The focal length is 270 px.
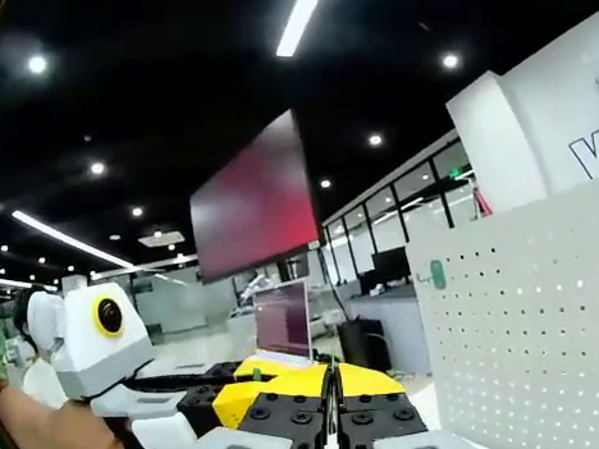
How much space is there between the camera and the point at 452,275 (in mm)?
316

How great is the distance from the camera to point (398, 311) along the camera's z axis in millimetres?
2162

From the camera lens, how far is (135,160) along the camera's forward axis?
106.69 inches

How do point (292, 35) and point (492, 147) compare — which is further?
point (492, 147)

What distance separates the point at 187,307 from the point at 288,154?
590.8cm

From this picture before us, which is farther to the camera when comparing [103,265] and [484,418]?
[103,265]

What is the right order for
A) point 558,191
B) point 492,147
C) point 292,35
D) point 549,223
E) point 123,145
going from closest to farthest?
1. point 549,223
2. point 292,35
3. point 558,191
4. point 492,147
5. point 123,145

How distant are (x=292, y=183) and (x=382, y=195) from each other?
180.49 inches

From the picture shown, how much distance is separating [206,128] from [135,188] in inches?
59.21

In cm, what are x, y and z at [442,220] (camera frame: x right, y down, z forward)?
(213.3, -7.9, 367.0)

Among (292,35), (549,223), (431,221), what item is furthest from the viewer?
(431,221)

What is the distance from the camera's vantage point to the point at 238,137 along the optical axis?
3.00m

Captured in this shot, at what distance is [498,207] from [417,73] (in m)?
1.69

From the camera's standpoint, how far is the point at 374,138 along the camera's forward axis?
10.902 ft

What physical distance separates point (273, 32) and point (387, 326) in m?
2.75

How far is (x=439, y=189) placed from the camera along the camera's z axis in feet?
11.90

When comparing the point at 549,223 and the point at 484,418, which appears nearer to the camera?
the point at 549,223

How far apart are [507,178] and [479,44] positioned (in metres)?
1.51

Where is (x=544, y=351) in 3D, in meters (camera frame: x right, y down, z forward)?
(0.261, 0.135, 0.176)

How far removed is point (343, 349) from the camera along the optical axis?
101.12 inches

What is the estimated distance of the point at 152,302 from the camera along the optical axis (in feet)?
17.70

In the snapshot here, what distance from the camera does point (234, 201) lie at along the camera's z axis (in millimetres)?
807

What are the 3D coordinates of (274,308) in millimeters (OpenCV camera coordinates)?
(-85, 274, 853)
